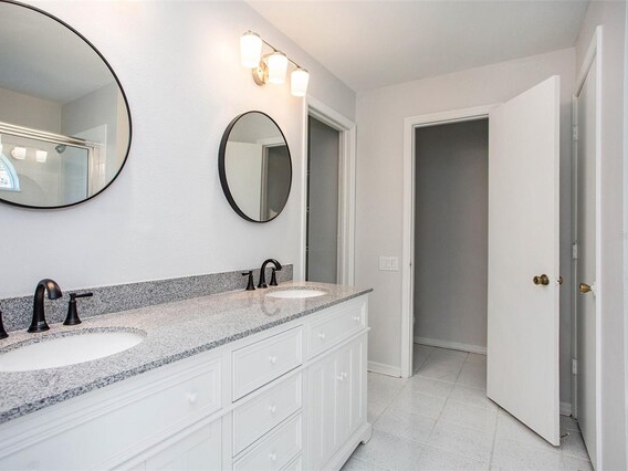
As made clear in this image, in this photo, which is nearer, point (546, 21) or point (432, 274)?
point (546, 21)

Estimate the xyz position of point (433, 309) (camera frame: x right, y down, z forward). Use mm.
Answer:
(1298, 798, 3908)

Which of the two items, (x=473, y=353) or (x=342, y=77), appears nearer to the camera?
(x=342, y=77)

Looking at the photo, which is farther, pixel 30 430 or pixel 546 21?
pixel 546 21

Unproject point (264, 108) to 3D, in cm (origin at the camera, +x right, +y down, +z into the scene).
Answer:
(-30, -76, 212)

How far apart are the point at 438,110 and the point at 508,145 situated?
0.71 metres

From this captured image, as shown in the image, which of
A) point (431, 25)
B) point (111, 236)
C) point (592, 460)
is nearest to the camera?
point (111, 236)

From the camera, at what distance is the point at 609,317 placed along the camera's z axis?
1.49 m

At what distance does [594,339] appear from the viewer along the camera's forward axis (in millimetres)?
1765

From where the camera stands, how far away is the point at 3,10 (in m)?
1.05

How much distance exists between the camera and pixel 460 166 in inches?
148

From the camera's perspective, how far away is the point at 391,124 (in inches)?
121

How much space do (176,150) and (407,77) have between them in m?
2.15

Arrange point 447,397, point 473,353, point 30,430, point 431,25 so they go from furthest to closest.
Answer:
point 473,353, point 447,397, point 431,25, point 30,430

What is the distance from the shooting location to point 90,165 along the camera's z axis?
123 cm

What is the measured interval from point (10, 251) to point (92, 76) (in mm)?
658

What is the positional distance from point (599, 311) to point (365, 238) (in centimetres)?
178

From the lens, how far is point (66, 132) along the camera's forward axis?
1.18m

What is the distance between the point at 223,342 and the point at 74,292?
1.89 feet

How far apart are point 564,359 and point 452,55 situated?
88.0 inches

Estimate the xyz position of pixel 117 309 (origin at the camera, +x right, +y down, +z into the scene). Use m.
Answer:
(-0.73, 0.27, 1.31)

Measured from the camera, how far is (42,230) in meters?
1.13

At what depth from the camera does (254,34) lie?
5.91 feet
